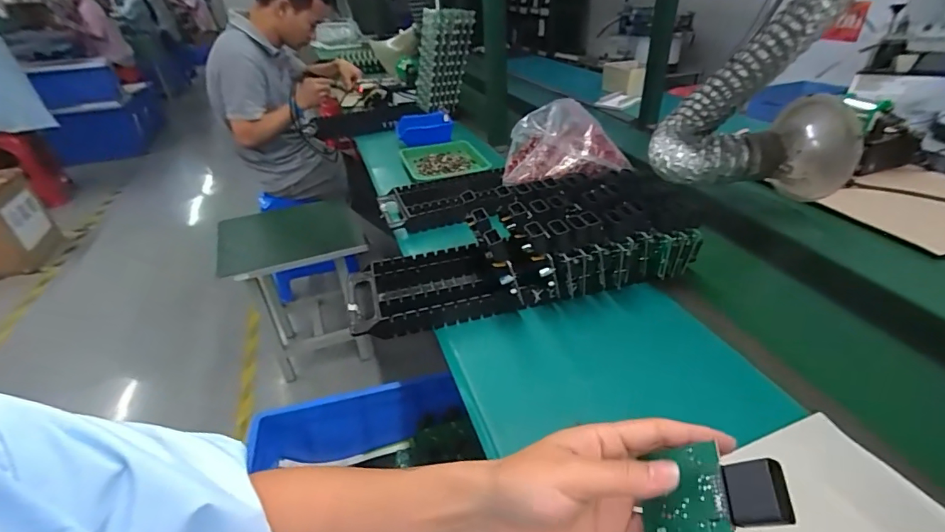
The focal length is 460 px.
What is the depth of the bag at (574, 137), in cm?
85.9
